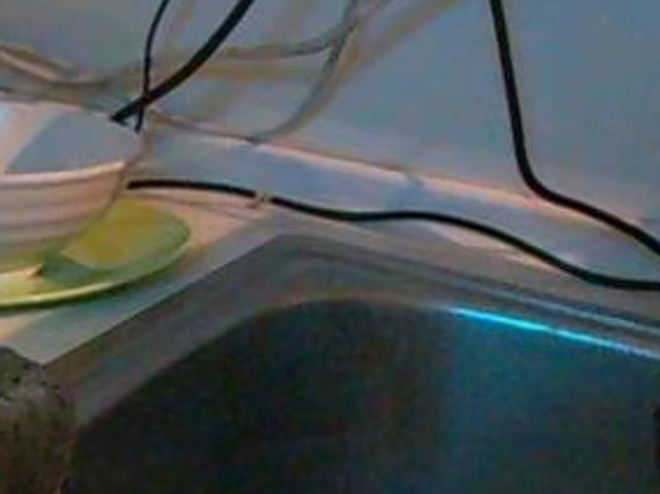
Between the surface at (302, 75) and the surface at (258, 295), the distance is 17.8 centimetres.
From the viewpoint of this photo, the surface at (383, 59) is 57.1 centimetres away.
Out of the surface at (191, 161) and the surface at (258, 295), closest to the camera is the surface at (258, 295).
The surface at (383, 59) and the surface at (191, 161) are 15.0 centimetres apart.
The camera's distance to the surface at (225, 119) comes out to 62.7 centimetres.
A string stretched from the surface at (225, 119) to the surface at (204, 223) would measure 9.6 centimetres.
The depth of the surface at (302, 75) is 59.6 centimetres.
